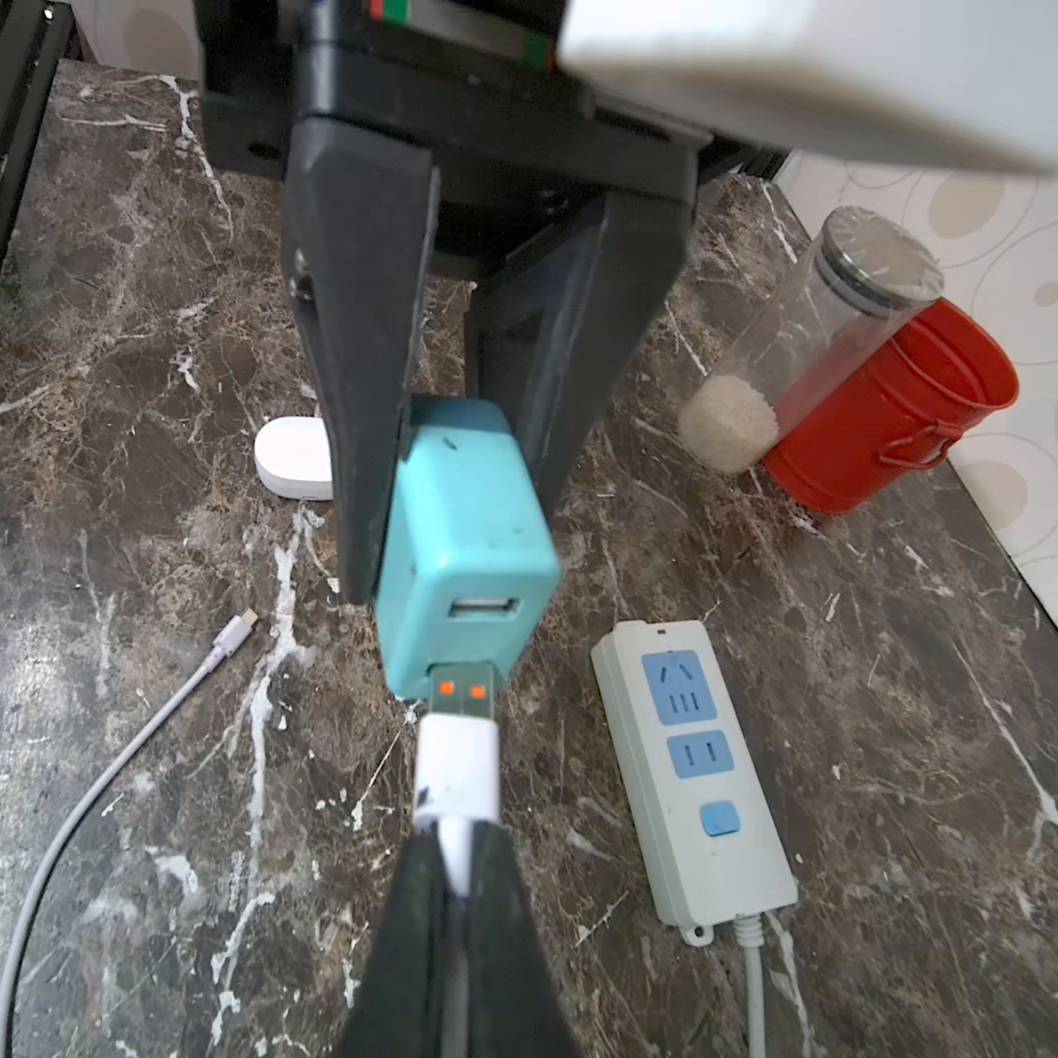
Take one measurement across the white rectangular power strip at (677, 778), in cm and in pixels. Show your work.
Actual size ≈ 6.4 cm
Edges: (628, 796), (748, 753)
Size in the image = √((748 − 628)² + (796 − 753)²) = 127 px
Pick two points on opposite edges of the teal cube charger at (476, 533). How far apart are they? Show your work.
Actual size ≈ 4.8 cm
Edges: (455, 662), (497, 407)
Size in the image = √((497 − 455)² + (662 − 407)²) = 258 px
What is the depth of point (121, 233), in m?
0.399
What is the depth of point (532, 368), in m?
0.121
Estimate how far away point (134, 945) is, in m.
0.229
